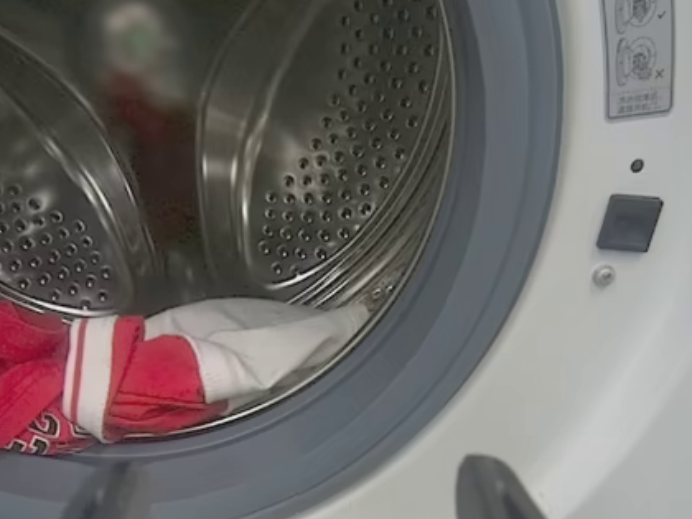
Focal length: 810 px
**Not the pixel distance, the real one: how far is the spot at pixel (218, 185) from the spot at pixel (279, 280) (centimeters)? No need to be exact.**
9 centimeters

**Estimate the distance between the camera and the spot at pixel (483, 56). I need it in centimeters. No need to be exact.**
30 centimeters

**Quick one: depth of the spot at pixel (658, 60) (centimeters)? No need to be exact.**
31 centimeters

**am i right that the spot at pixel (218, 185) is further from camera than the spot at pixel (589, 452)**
yep

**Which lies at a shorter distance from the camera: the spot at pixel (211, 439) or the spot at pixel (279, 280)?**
the spot at pixel (211, 439)

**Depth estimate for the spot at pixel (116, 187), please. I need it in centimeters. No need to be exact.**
64 centimeters

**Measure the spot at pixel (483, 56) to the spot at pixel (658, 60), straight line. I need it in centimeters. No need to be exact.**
7 centimeters

